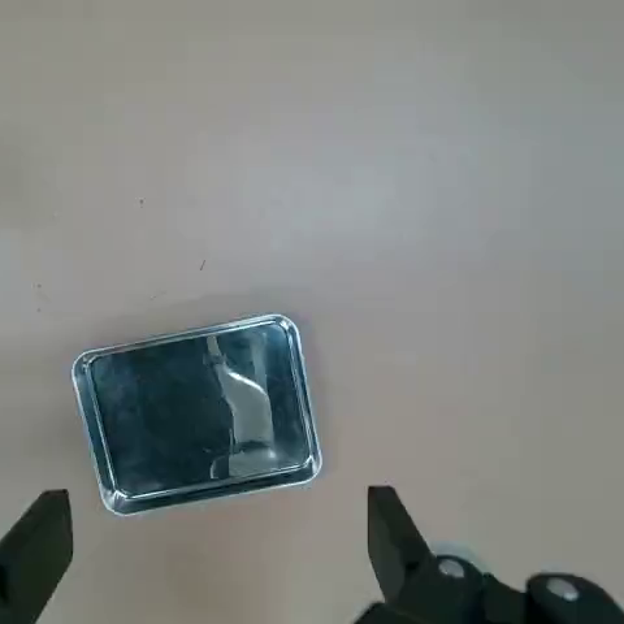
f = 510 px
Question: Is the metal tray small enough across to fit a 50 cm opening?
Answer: yes

